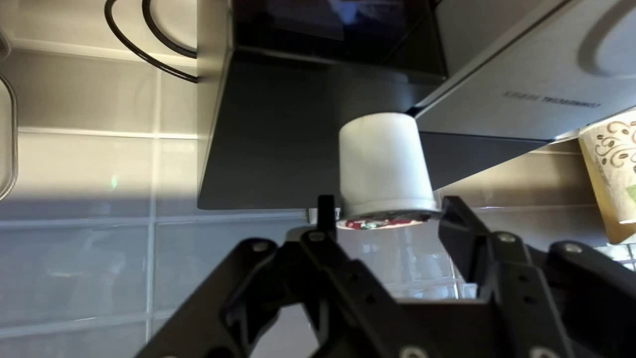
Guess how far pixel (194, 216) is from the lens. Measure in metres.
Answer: approximately 0.431 m
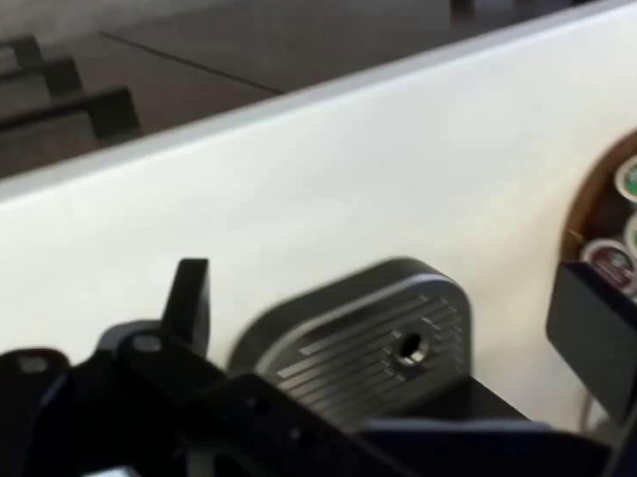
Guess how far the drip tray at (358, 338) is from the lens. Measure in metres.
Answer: approximately 0.455 m
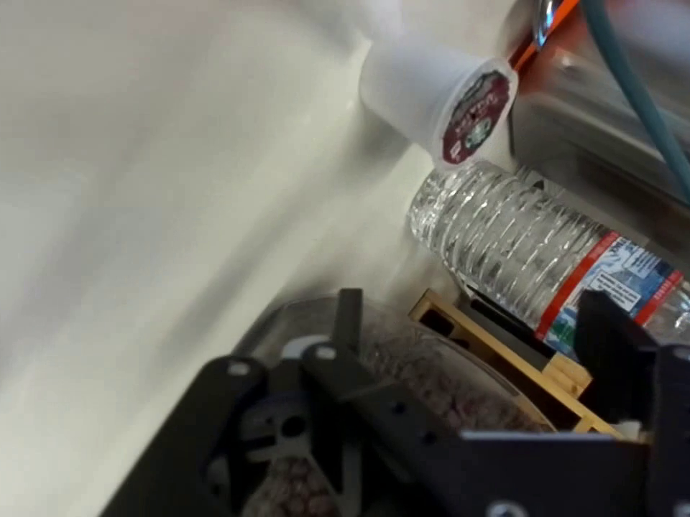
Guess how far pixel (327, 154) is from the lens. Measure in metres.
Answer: approximately 0.228 m
